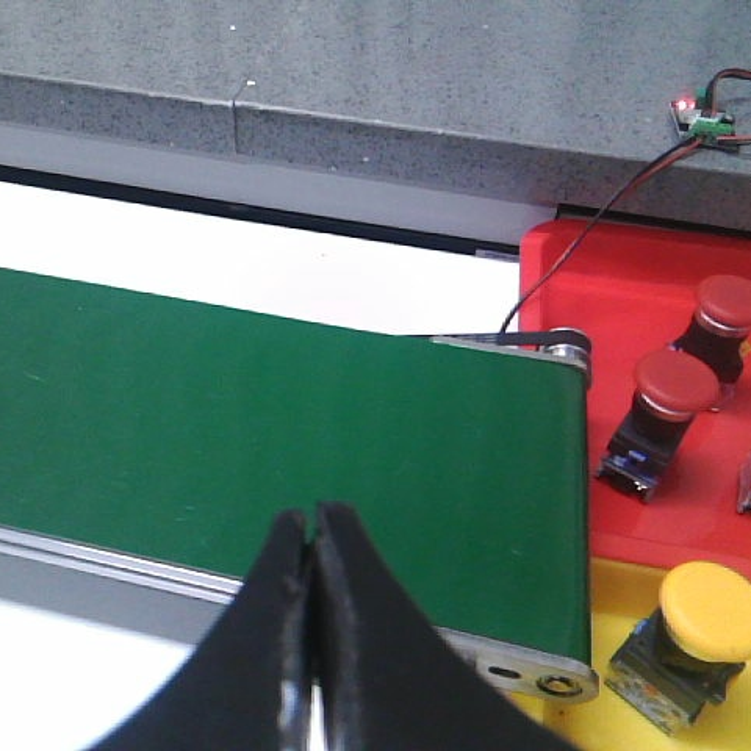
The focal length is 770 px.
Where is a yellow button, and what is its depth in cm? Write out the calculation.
Position in the image: (715, 617)
Edge pixels: (715, 564), (715, 661)
Apparent span = 661 − 564 = 97 px
Physical span ≈ 3.6 cm
Distance = focal length × physical span / apparent span = 770 × 3.6 / 97 = 28.6 cm
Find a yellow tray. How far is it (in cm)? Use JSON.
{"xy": [747, 723], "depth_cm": 32.5}
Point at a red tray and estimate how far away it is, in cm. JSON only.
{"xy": [629, 280], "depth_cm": 51.7}
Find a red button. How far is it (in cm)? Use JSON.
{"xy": [734, 301], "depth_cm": 39.7}
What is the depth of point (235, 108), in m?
0.503
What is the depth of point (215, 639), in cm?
7.9
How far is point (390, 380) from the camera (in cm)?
37.0
